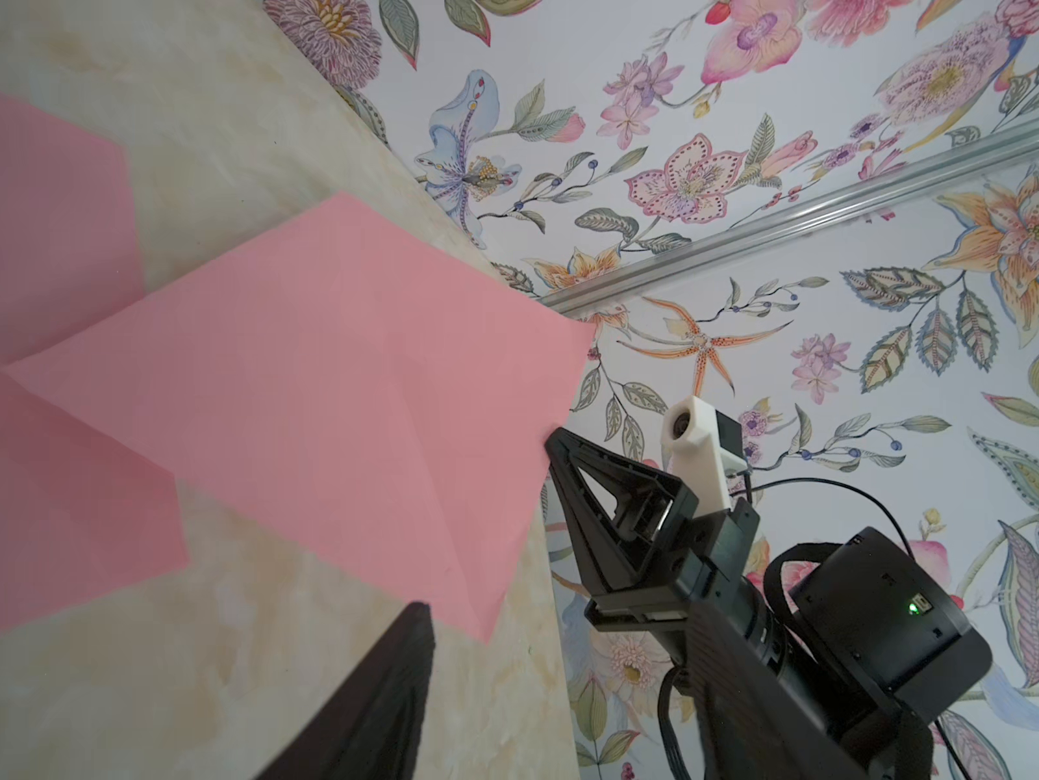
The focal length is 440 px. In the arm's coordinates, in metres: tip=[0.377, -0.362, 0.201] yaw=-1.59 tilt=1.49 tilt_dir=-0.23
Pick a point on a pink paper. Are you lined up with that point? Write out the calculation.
Pink paper: at (60, 507)
Where the gripper would land, going straight down: (25, 727)
Offset right in the picture ≈ -0.036 m, after correcting for the viewing angle (in raw pixels, the point is right of the landing spot)
Offset up in the picture ≈ 0.053 m
Picture right, in the arm's axes = (cos(yaw), sin(yaw)) = (cos(-1.59), sin(-1.59)) = (-0.019, -1.000)
Picture up, in the arm's axes = (-sin(yaw), cos(yaw)) = (1.000, -0.019)
Move = offset right · picture right + offset up · picture up = -0.036 · (-0.019, -1.000) + 0.053 · (1.000, -0.019) = (0.054, 0.035) m
Target = tip + move = (0.377, -0.362) + (0.054, 0.035) = (0.431, -0.327) m
Distance to move = √(0.054² + 0.035²) = 0.064 m
Lined up (within 0.02 m)? 0.064 ≥ 0.02, so no
